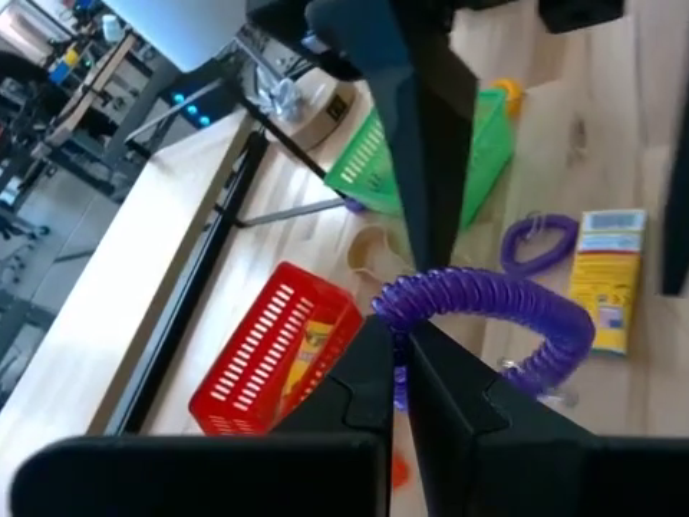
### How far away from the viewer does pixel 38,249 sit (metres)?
approx. 3.773 metres

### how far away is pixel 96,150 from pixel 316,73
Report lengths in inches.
approx. 129.5 inches

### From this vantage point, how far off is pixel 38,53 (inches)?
approx. 141.5 inches

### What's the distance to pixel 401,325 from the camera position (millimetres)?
approx. 98 millimetres

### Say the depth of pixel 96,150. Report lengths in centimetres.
approx. 338.3 centimetres

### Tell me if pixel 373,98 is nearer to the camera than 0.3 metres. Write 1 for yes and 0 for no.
1

